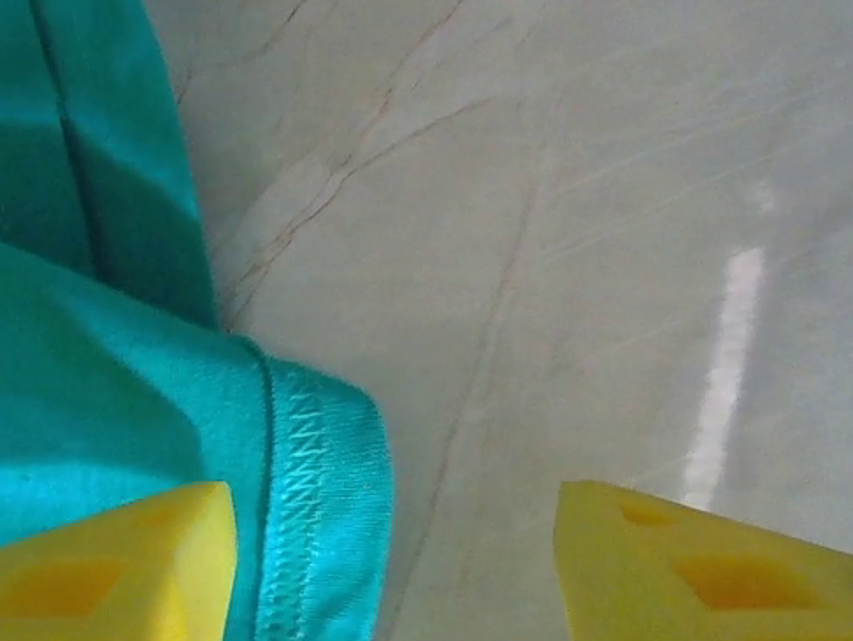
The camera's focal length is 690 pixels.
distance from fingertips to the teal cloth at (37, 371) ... 0.05 m
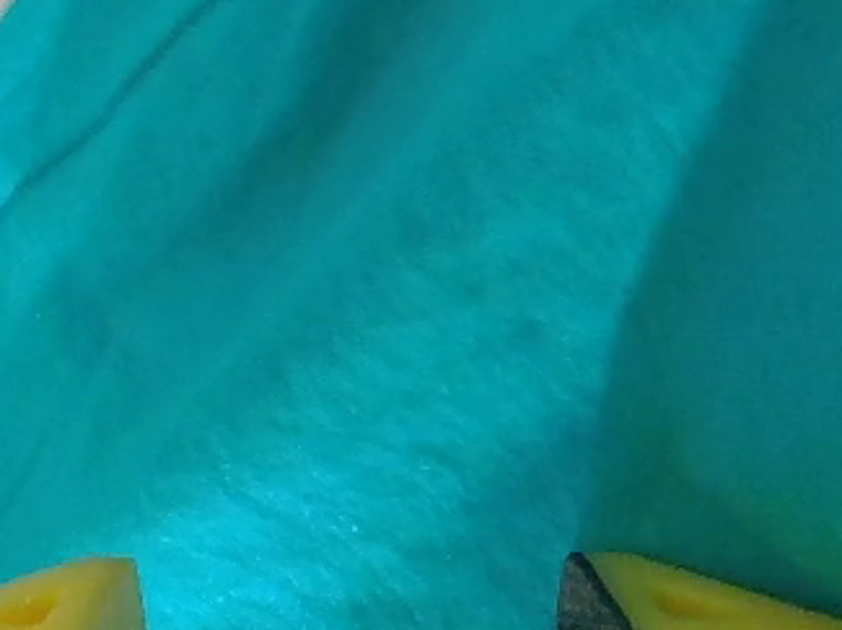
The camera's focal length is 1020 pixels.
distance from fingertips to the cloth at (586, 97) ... 0.05 m
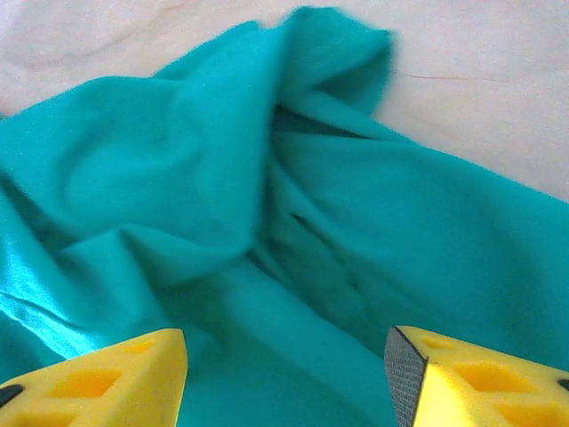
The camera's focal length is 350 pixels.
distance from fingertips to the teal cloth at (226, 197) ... 0.06 m
